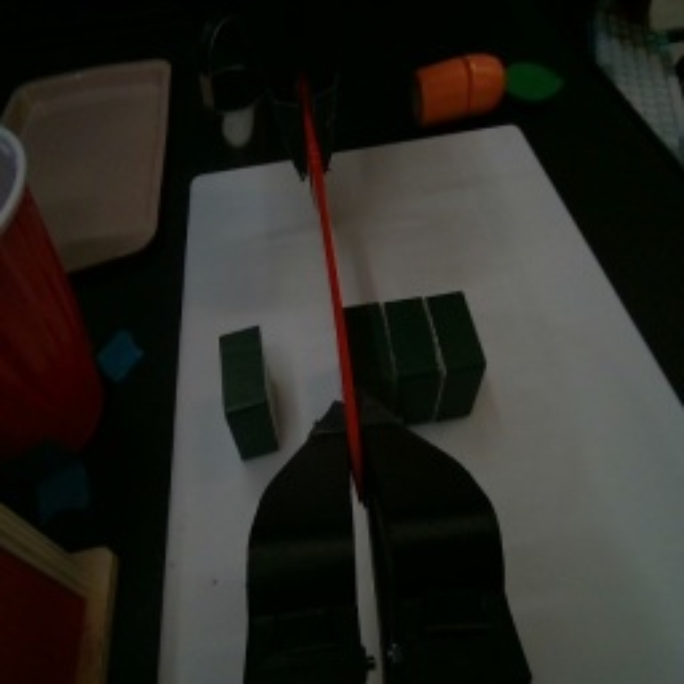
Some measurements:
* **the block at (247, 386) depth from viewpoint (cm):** 19
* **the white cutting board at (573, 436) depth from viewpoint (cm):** 21
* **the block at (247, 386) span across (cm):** 2
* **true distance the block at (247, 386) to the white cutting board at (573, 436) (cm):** 16
